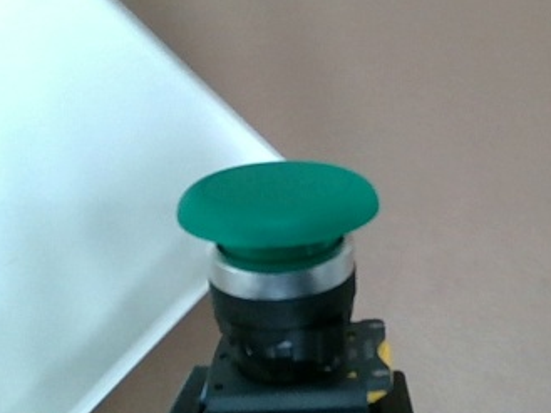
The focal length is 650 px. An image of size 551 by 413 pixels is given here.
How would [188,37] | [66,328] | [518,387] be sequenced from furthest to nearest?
[188,37] > [518,387] > [66,328]

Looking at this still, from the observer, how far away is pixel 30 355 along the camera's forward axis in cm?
34.6

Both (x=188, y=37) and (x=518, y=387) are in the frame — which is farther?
(x=188, y=37)

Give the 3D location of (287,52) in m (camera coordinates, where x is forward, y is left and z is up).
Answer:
(0.421, -0.008, 0.101)

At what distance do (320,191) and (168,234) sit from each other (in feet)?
0.753

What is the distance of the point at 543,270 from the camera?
40.0 centimetres

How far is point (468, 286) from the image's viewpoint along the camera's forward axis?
403mm

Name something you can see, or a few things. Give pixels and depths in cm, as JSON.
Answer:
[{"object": "button", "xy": [278, 206], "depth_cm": 12.5}]

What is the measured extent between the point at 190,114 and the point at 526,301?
23.7 cm

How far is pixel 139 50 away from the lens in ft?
1.173

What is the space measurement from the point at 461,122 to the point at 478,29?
0.065 metres

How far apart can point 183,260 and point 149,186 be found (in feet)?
0.141

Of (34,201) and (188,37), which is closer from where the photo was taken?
(34,201)

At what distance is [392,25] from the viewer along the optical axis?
1.371ft

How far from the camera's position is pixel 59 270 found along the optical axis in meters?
0.349

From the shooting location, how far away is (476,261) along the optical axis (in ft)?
1.325

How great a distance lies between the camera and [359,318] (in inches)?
16.02

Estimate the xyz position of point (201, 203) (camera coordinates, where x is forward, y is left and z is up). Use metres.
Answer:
(0.129, 0.014, 0.001)
